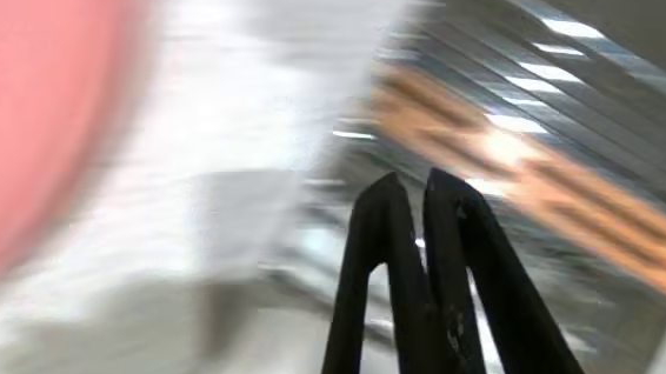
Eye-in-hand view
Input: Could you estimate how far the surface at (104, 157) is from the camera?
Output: It's 217 millimeters away.
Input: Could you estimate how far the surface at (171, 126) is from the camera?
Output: It's 220 millimeters away.
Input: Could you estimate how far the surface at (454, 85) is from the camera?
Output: It's 517 millimeters away.
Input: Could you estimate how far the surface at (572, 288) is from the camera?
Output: It's 495 millimeters away.
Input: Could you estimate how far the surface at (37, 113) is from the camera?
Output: It's 220 millimeters away.
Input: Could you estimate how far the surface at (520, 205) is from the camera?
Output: It's 497 millimeters away.
